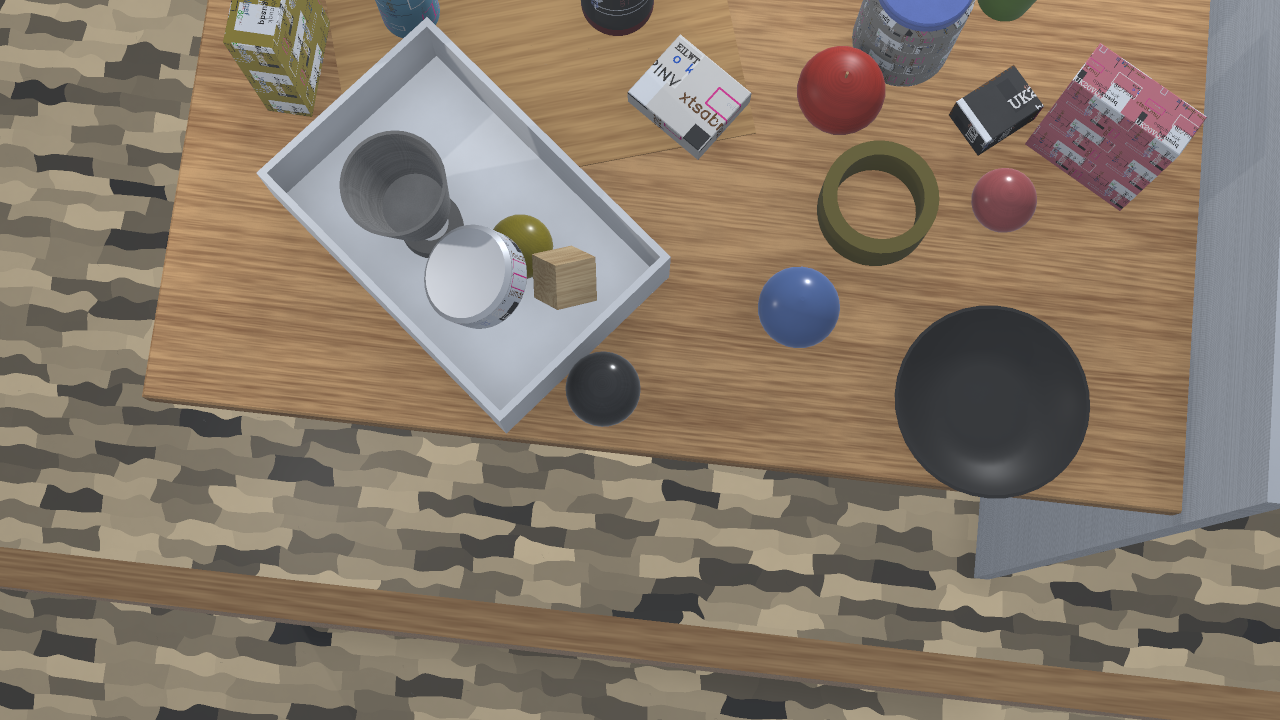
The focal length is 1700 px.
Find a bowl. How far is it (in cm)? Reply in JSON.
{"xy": [992, 401], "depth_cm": 149.3}
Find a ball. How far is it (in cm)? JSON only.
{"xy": [1004, 200], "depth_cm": 147.2}
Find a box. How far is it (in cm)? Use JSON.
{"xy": [279, 50], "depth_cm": 139.2}
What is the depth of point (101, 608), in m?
2.369
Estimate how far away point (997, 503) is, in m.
2.275
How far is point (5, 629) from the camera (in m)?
2.364
